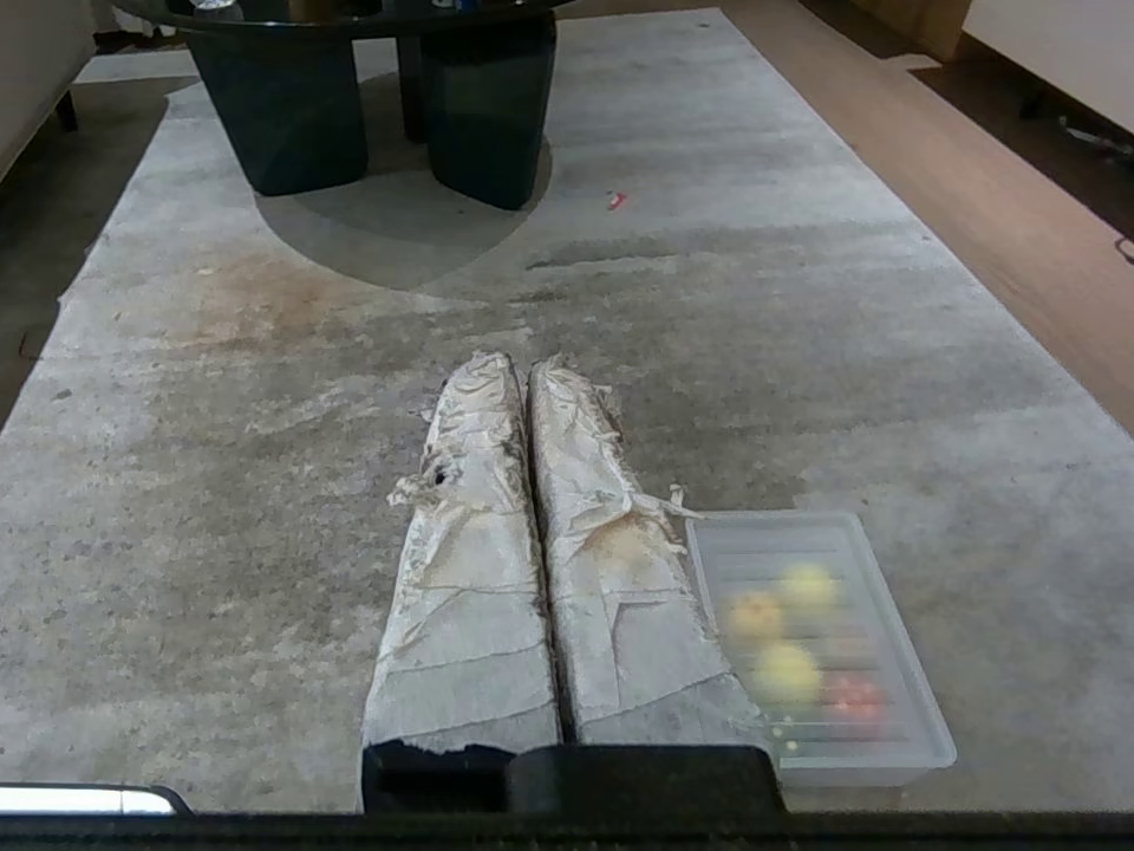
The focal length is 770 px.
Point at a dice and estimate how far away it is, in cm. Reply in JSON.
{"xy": [852, 699], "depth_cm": 70.3}
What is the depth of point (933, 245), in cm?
130.1
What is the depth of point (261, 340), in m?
1.21
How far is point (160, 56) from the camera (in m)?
2.14
